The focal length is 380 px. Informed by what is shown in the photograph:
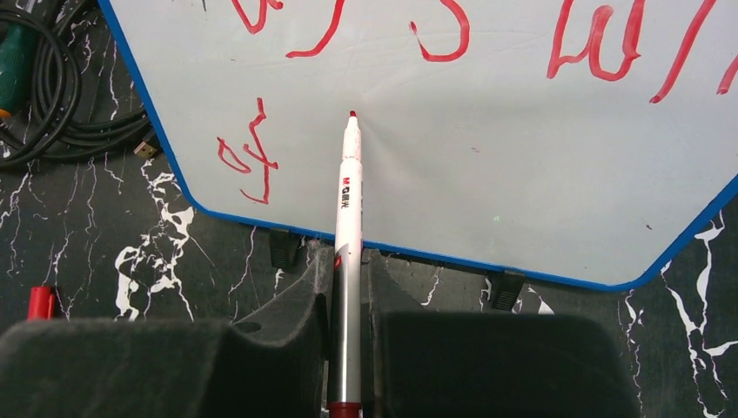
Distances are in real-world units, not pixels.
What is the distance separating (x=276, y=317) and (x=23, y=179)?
35.8 centimetres

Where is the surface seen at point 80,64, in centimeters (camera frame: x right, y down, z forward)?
(-25.3, -13.0, 32.6)

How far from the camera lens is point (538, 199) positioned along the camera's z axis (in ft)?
0.640

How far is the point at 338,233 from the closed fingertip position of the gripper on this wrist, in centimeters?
1.2

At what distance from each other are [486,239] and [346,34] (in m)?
0.136

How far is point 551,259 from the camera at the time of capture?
0.725 feet

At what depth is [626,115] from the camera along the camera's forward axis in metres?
0.156

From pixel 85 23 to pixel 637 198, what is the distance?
1.452ft

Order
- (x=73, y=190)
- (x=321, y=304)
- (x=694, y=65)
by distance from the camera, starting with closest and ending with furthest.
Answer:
(x=321, y=304)
(x=694, y=65)
(x=73, y=190)

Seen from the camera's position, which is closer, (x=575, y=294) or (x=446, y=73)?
(x=446, y=73)

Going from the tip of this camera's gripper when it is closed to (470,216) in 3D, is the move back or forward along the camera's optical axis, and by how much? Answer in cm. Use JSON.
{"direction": "forward", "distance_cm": 6.4}

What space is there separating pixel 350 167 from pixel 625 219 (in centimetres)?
14.6

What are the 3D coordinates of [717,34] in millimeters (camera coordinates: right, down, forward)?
(121, -62, 130)

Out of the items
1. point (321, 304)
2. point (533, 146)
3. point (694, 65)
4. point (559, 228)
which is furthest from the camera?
point (559, 228)

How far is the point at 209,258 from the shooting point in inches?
11.19

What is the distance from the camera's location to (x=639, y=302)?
0.250 m

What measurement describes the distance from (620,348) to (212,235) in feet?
0.974

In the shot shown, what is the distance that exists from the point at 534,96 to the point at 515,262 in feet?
0.354

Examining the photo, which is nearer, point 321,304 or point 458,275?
point 321,304

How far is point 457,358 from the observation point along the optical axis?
0.105ft

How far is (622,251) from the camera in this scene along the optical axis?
0.206 meters

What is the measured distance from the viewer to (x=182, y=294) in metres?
0.281

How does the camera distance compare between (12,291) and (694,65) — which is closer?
(694,65)

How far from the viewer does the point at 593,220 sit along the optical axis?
19.7 centimetres

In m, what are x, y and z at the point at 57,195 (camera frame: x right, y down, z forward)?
(-0.256, -0.014, 0.306)

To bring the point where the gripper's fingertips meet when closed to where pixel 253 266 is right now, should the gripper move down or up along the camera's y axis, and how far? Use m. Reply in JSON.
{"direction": "down", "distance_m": 0.022}

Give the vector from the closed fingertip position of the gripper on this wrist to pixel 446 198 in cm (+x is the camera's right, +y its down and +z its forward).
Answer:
(5.0, -2.5, 5.9)
